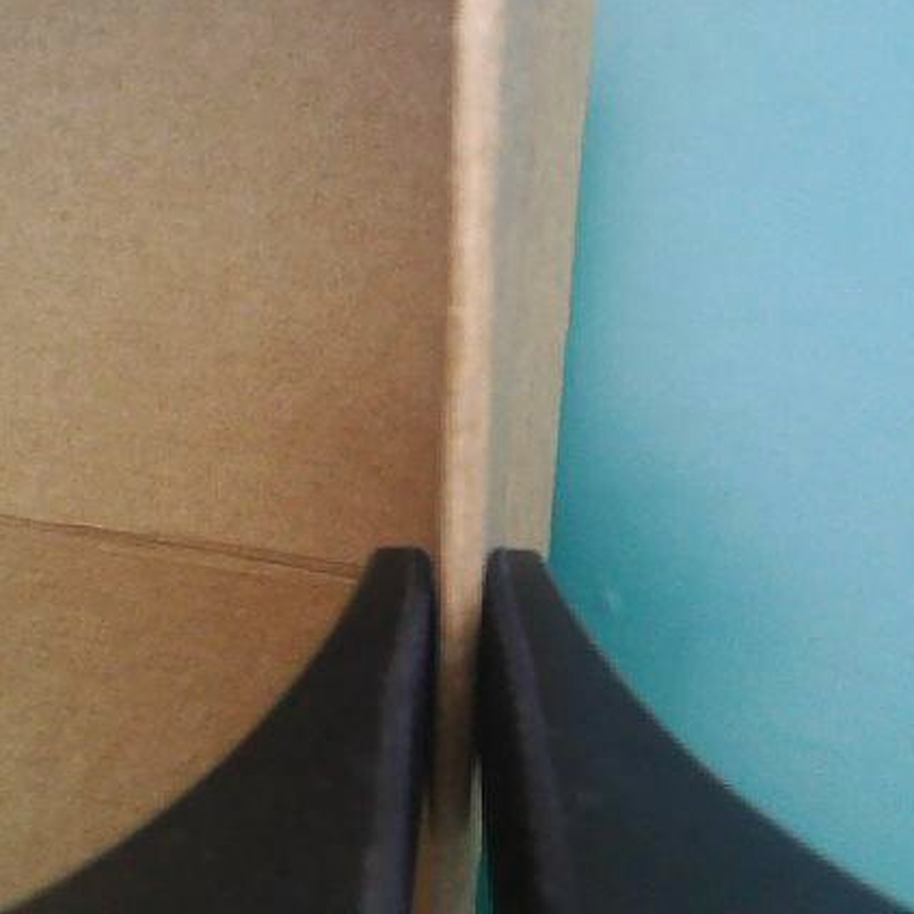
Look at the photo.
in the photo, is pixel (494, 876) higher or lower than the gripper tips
lower

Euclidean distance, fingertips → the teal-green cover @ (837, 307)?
around 16.1 cm

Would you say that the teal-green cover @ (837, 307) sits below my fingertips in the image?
no

